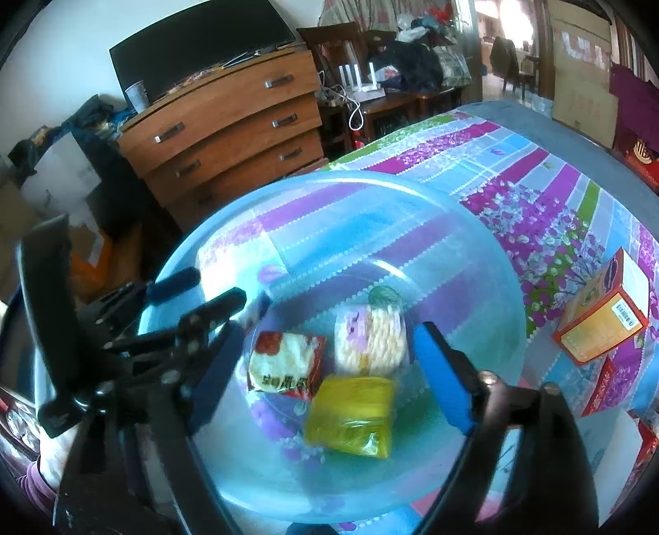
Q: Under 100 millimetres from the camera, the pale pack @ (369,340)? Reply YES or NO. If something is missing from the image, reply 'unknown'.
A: NO
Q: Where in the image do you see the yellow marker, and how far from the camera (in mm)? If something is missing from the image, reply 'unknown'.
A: unknown
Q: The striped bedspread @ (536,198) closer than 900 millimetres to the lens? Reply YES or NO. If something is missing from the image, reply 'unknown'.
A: YES
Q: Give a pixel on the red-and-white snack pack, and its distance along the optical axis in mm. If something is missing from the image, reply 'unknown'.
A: (284,366), 249 millimetres
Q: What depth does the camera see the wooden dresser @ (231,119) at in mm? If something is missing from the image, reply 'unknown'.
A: 758 millimetres
